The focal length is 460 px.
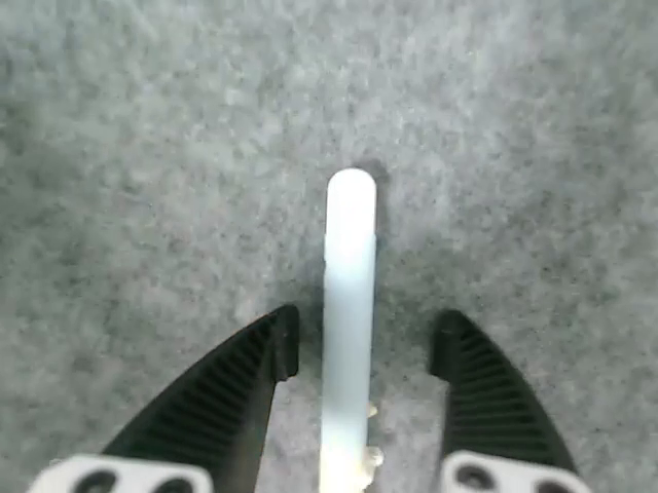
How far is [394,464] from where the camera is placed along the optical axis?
0.13 m

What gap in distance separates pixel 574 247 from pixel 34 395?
14.5 centimetres

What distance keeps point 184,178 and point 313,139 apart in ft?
0.10

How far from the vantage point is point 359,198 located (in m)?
0.11

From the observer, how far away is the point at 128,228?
113mm

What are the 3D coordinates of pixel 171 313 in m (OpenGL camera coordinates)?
(-0.043, -0.017, -0.118)

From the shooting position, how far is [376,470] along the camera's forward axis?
5.16 inches

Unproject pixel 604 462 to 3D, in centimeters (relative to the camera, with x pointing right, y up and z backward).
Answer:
(7.8, -6.3, -13.6)

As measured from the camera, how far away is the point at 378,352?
124mm

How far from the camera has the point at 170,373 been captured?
0.12 meters

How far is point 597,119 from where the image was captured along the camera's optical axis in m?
0.11

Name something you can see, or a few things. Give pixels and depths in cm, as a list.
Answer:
- white pen [349,267]: 11.1 cm

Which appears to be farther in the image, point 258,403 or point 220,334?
point 220,334

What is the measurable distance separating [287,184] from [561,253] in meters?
0.07

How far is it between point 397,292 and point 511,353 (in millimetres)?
37

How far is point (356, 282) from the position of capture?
111 mm
